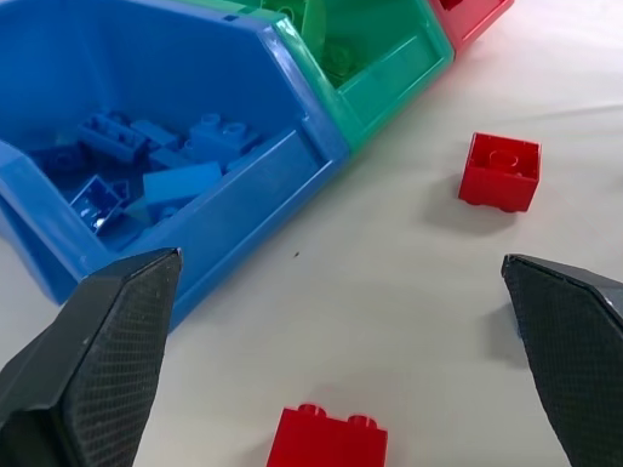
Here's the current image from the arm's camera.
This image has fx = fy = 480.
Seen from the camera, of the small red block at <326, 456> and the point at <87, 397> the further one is the small red block at <326, 456>.
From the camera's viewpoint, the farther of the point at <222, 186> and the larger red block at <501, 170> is the larger red block at <501, 170>.
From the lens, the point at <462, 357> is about 0.172 m away.
